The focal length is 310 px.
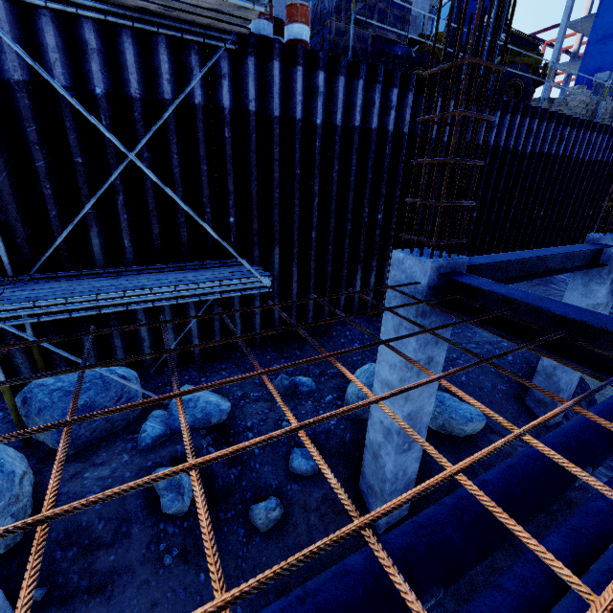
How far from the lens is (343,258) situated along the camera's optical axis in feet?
26.9

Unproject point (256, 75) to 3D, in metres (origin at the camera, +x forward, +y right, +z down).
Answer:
(5.82, -0.95, -4.39)

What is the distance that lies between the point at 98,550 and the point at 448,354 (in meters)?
8.10

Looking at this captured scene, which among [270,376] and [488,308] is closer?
[488,308]

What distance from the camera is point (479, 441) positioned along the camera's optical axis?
20.8 feet

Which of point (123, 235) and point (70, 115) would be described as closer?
point (70, 115)

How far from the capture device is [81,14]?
4.48m

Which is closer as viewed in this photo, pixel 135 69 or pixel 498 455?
pixel 135 69

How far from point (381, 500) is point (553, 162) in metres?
13.0

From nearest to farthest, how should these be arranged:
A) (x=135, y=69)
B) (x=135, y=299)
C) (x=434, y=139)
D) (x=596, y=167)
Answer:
(x=135, y=299) < (x=135, y=69) < (x=434, y=139) < (x=596, y=167)

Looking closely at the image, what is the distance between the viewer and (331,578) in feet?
9.90

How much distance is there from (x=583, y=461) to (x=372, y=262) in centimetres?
591

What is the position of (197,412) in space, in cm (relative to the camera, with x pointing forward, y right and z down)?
(529, -188, 183)

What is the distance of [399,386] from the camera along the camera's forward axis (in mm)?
4012

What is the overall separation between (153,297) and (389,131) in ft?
21.7

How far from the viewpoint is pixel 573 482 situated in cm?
432

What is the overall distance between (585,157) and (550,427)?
36.5 feet

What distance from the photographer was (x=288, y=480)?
5.25 meters

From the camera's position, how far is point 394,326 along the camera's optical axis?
12.9 feet

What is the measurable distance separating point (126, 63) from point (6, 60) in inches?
60.4

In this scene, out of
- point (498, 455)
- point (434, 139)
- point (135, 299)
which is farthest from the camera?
point (434, 139)

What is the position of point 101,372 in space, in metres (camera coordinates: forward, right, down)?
(4.73, -3.17, 1.01)

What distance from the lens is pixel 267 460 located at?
17.6ft
